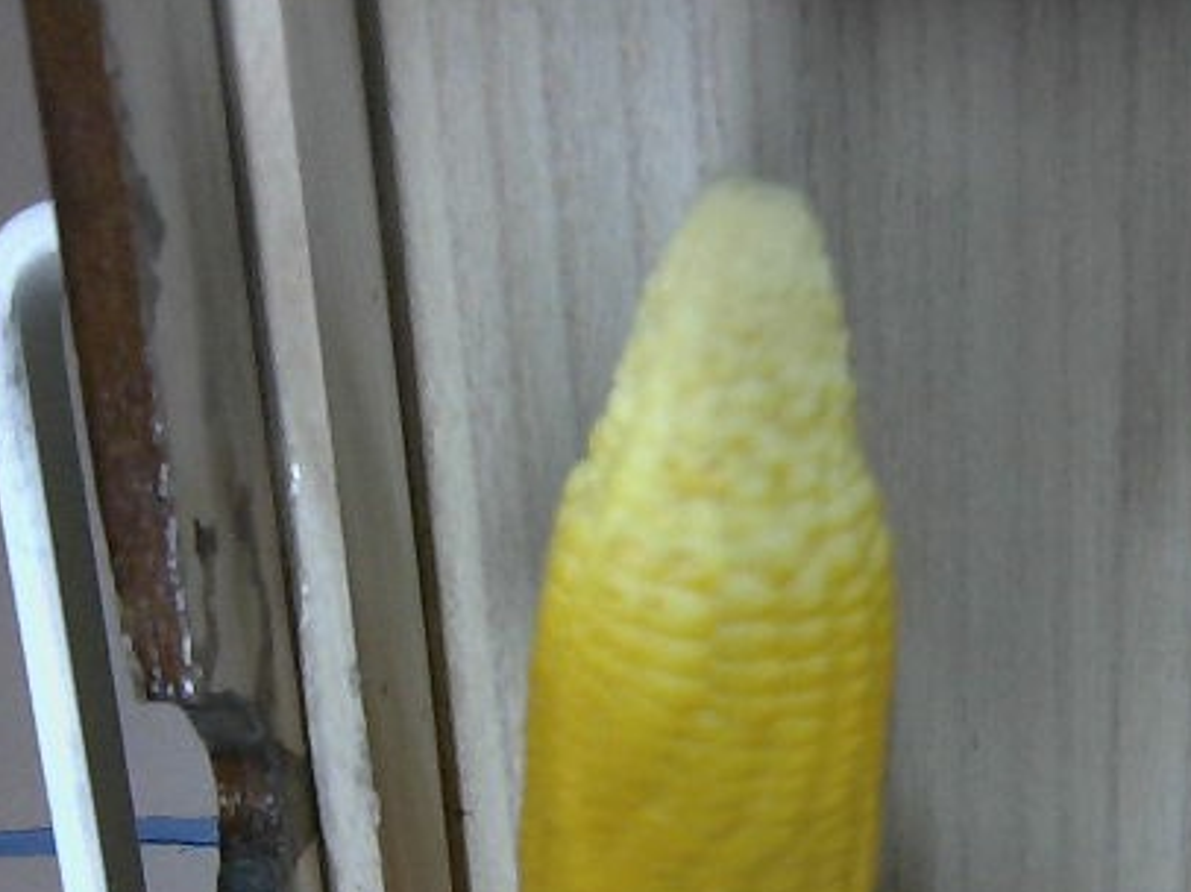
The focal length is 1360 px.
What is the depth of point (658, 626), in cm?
13.4
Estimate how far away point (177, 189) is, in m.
0.14
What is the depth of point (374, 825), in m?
0.16
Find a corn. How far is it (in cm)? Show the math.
Pixel: (711, 644)
Opposite edges: (529, 712), (883, 737)
Apparent span = sqrt((883 - 529)**2 + (737 - 712)**2) = 355 px
Physical span ~ 3.8 cm
Distance = focal length * physical span / apparent span = 1360 * 3.8 / 355 = 14.6 cm
